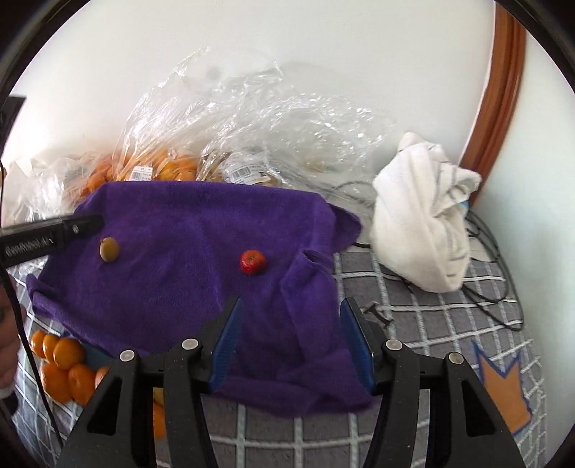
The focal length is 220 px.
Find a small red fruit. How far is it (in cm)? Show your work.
Location: (252, 262)
Edge pixels: (239, 262), (266, 262)
Span in pixels = 266 - 239 = 27 px
Real span ≈ 2.5 cm
Depth = focal length × real span / span in pixels = 220 × 2.5 / 27 = 20.4 cm
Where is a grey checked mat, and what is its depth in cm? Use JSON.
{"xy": [431, 324], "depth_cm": 18.5}
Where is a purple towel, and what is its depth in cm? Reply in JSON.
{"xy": [201, 223], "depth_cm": 24.7}
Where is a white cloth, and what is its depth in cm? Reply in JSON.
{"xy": [424, 223], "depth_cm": 18.5}
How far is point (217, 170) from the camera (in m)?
0.27
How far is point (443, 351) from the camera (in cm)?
16.2
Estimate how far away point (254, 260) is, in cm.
19.8
